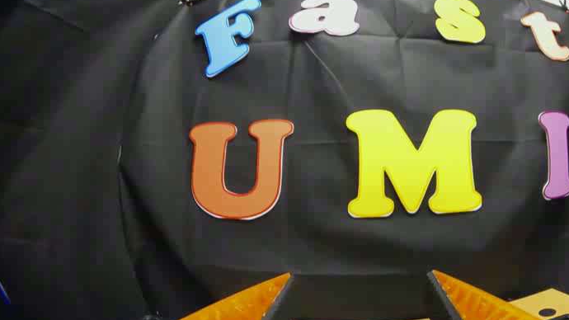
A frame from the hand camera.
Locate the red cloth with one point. Not visible.
